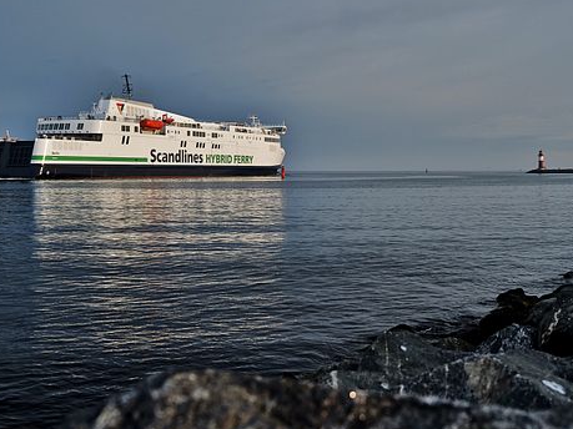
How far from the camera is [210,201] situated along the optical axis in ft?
180

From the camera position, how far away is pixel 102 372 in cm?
929

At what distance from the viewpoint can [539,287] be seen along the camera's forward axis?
51.3 feet

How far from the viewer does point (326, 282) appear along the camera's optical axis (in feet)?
54.1

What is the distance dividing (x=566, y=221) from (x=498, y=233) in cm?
876

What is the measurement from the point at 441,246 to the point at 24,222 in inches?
947

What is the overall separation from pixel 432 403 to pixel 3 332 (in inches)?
440

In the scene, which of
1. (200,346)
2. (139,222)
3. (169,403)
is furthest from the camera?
(139,222)

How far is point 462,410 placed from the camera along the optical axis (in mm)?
2513

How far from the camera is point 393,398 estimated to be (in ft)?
8.49

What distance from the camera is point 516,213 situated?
40140mm

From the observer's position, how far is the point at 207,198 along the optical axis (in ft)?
192

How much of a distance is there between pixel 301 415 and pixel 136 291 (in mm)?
13762

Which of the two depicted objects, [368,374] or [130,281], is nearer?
[368,374]

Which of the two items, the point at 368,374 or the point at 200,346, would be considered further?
the point at 200,346

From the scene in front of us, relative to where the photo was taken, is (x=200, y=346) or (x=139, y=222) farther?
(x=139, y=222)

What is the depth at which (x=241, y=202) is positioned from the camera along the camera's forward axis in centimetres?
5341

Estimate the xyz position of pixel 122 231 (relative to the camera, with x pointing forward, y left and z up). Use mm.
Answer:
(29905, 7886, -819)

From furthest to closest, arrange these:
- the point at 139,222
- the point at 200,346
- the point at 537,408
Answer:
the point at 139,222 → the point at 200,346 → the point at 537,408

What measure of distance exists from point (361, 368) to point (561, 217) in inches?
1339

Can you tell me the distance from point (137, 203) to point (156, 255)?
29.3 meters

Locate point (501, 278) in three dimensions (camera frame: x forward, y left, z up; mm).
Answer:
(16911, -6294, -1895)

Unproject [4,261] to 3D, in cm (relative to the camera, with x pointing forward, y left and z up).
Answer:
(2140, 955, -159)
